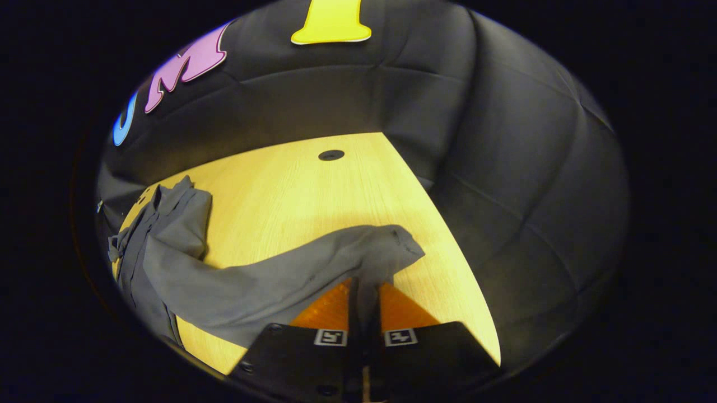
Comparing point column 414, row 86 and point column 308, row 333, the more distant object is point column 414, row 86.
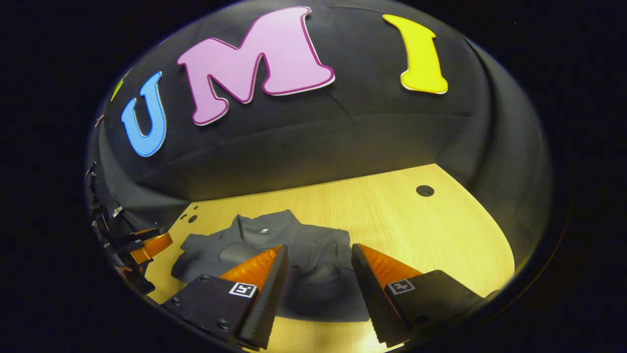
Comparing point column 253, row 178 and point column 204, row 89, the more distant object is point column 253, row 178.
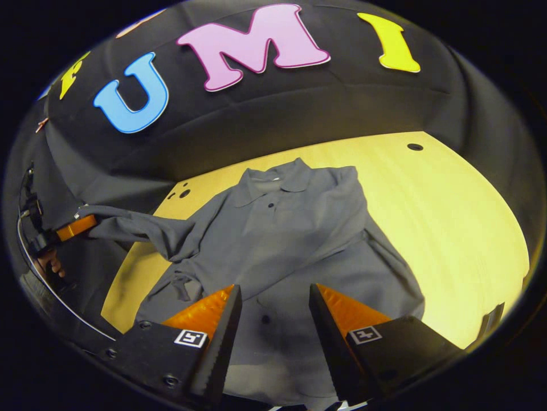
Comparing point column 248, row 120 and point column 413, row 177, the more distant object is point column 248, row 120.
